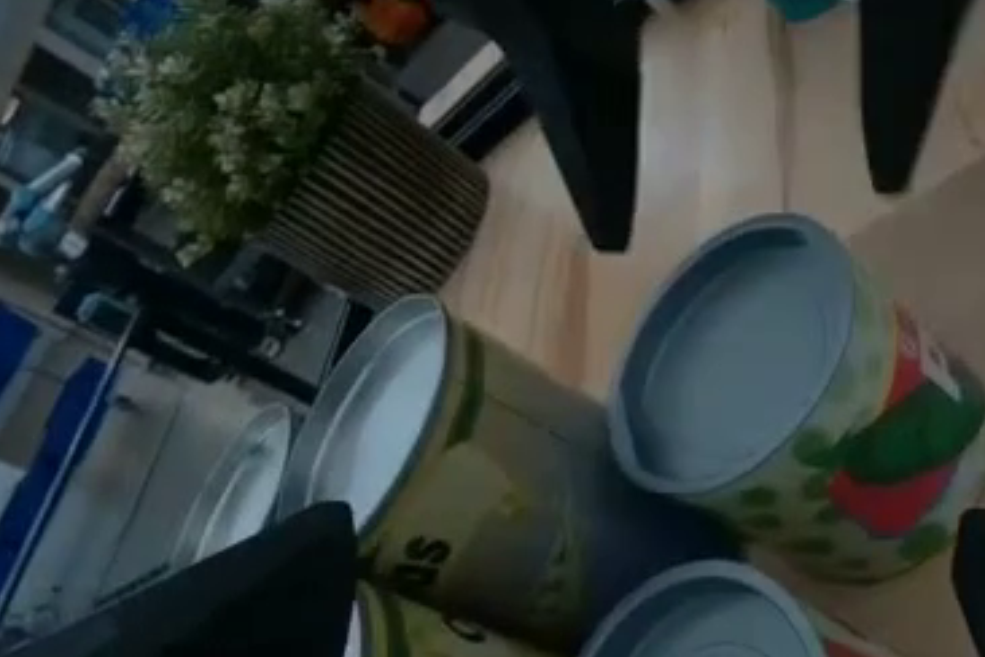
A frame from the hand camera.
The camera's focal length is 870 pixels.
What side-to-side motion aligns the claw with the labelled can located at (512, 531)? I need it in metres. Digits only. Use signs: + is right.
-0.029
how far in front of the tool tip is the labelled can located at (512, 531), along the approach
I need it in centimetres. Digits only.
7.1
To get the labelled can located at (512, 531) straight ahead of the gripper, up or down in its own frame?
down
